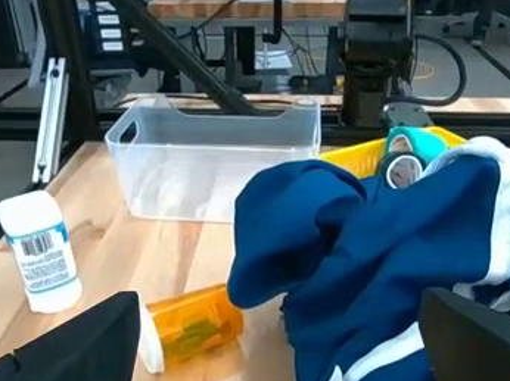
Compute the norm of the vector from the garment at (x=348, y=244) to the small white labelled bottle at (x=28, y=211). In centimetres, please.
Approx. 22.8 cm

Roughly how long would you say the small white labelled bottle at (x=28, y=211) is? In centimetres, please.
Approx. 9.1 cm

The garment at (x=348, y=244) or the small white labelled bottle at (x=28, y=211): which one is nearer the camera?
The garment

